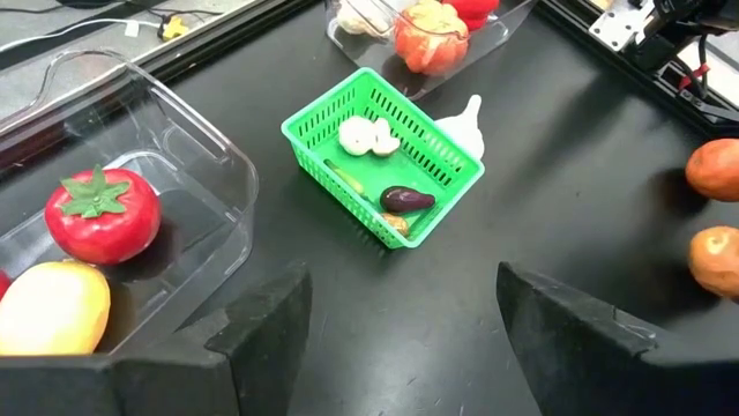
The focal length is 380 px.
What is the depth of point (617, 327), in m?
0.066
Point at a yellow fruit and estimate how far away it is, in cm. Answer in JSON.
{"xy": [54, 305], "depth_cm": 23.3}
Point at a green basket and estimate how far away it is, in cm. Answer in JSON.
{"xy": [430, 166], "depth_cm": 37.9}
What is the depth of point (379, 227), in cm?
32.1
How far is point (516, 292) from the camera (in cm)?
9.4
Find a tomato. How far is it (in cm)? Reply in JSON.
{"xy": [104, 212], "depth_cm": 25.0}
